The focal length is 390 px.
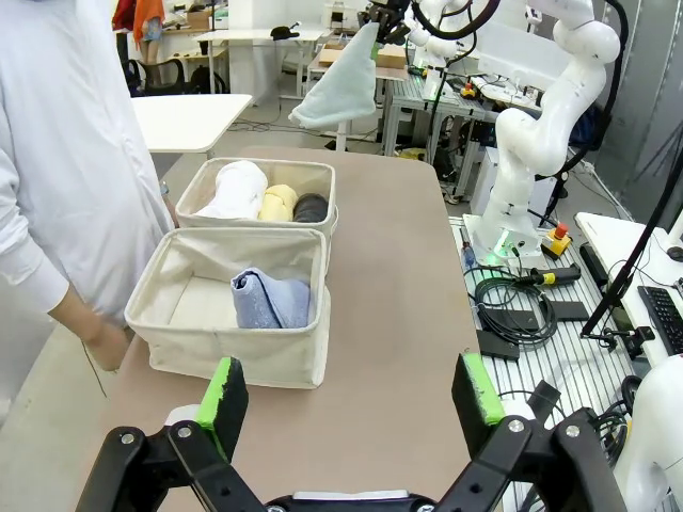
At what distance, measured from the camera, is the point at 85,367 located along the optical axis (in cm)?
143.3

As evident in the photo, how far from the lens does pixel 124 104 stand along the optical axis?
2.091ft

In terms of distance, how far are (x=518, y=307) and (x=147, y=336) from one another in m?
0.829

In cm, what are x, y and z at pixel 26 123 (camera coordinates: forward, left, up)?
(43.8, 49.6, 21.7)

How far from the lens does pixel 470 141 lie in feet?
7.921

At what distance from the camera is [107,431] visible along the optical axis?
45.9 cm

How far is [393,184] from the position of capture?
1025mm

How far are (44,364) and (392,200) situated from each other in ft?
5.601

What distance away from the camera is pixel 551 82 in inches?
75.14

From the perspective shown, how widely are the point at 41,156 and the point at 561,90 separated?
1063 mm

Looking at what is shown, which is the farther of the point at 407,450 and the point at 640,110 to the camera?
the point at 640,110

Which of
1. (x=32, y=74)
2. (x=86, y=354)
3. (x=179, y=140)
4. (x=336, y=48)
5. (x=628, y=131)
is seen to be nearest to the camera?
(x=32, y=74)

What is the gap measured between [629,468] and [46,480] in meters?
1.752

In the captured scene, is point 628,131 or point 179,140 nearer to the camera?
point 179,140

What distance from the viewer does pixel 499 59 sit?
202.1 centimetres

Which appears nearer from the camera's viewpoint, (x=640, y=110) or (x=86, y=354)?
(x=86, y=354)

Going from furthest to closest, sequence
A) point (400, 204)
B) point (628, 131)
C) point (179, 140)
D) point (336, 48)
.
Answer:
point (628, 131), point (336, 48), point (179, 140), point (400, 204)

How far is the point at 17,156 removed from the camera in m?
0.453

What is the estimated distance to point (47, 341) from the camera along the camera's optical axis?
1486 mm

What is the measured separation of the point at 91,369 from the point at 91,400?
0.546 ft

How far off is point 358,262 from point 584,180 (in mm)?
3442

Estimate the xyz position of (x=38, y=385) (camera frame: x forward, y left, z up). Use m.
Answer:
(1.308, 1.364, -0.568)

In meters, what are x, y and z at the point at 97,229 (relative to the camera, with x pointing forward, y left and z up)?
(0.631, 0.457, 0.057)
